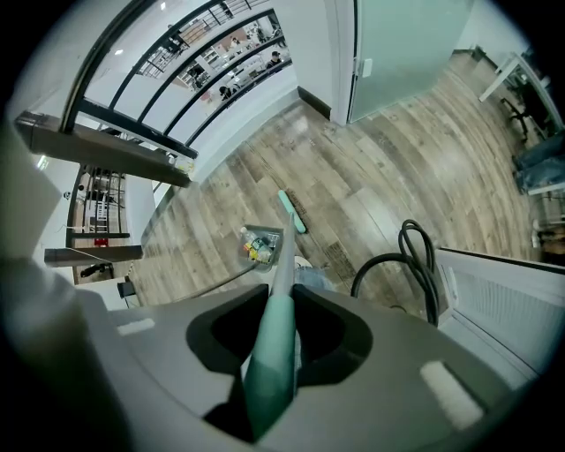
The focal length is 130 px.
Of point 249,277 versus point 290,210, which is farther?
point 249,277

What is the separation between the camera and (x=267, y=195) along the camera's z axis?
0.753 m

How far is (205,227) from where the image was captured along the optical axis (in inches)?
34.98

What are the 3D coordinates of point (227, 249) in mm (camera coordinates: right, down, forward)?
(-362, 181, 824)

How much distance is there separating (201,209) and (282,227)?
0.643m

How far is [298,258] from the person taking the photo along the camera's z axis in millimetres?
689

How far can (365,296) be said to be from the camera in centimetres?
58.1

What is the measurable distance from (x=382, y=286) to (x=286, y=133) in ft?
3.357

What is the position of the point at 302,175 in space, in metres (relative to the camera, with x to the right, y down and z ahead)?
(0.106, -0.252, 0.700)

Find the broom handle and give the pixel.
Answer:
[283, 283]

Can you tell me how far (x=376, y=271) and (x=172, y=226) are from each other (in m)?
1.563

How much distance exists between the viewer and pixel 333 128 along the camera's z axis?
656 millimetres

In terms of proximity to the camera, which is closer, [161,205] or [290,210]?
[290,210]

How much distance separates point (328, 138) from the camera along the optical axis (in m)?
0.662

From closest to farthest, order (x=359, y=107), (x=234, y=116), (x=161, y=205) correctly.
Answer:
(x=359, y=107) → (x=234, y=116) → (x=161, y=205)

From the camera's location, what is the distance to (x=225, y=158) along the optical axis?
0.860 meters

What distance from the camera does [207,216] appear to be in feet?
2.907

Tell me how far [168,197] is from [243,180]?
914mm
